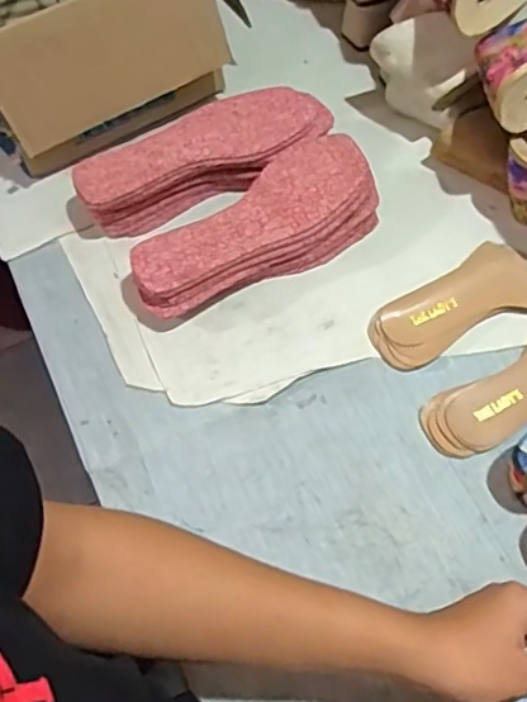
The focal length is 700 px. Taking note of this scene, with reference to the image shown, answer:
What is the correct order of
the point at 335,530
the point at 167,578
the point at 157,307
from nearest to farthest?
the point at 167,578 < the point at 335,530 < the point at 157,307

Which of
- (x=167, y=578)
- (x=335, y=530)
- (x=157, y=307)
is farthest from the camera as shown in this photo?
(x=157, y=307)

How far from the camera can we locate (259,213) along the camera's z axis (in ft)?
2.077

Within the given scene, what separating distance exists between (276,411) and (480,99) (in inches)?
14.21

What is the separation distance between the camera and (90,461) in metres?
0.602

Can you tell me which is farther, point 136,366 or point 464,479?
point 136,366

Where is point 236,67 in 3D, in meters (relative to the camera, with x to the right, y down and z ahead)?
(-0.032, -0.336, 0.808)

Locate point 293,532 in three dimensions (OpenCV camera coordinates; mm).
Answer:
(24, 140, 566)

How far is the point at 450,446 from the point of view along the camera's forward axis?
1.925ft

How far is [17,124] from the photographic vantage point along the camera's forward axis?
656 millimetres

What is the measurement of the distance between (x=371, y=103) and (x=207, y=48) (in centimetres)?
20.0

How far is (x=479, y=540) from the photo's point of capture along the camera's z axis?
1.812 feet

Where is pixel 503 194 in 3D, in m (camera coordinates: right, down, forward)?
(0.236, -0.155, 0.673)

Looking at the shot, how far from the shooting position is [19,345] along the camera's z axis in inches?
59.20

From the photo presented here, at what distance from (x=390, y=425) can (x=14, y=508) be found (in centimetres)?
35.7

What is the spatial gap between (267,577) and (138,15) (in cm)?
51.3

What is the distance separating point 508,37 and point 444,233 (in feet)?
0.607

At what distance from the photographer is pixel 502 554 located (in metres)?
0.549

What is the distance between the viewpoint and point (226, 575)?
398 millimetres

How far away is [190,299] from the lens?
2.062 ft

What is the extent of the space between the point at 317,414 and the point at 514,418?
0.545 ft

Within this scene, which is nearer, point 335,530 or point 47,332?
point 335,530

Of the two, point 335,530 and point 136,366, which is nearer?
point 335,530
